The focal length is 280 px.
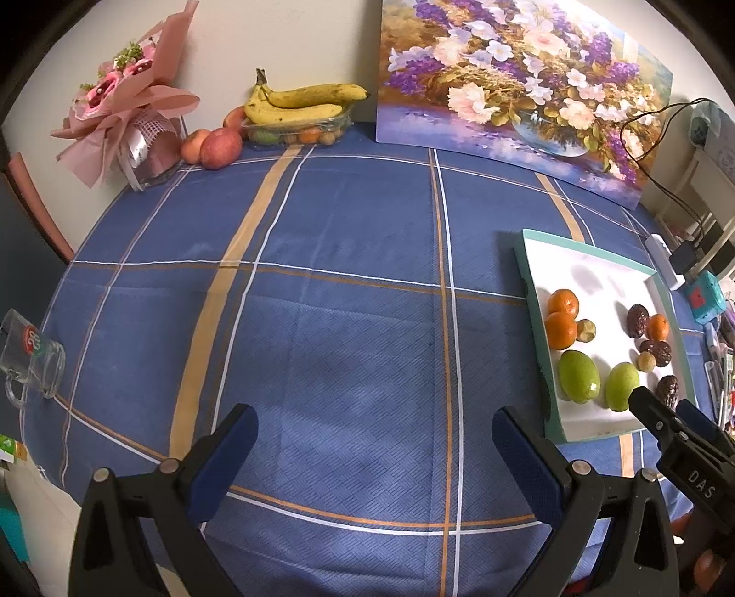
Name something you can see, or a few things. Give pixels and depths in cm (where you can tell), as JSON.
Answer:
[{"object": "pink bouquet", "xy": [124, 106]}, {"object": "blue plaid tablecloth", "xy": [349, 285], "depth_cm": 26.7}, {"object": "glass mug", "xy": [30, 358]}]

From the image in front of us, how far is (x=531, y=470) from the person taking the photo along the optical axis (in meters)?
0.07

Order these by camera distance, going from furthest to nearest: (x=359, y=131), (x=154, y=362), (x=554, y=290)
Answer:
(x=359, y=131) > (x=554, y=290) > (x=154, y=362)

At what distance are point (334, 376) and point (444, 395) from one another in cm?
9.1

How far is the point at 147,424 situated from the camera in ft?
0.62

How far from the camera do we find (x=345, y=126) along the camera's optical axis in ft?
1.30

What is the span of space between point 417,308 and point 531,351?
0.12 m

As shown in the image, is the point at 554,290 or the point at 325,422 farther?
the point at 554,290

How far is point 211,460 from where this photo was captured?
0.222 ft

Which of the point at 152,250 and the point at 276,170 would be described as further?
the point at 276,170

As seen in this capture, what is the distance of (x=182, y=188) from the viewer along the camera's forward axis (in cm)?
35.8

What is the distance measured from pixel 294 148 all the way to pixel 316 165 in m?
0.09

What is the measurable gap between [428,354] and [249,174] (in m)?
0.37

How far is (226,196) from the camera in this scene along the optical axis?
0.34 m

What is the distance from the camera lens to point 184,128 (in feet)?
1.20

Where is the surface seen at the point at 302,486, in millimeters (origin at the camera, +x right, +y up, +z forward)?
(-52, -122, 181)

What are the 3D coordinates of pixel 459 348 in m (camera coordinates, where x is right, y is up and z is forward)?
(0.077, -0.023, 0.239)

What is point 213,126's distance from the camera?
0.42m
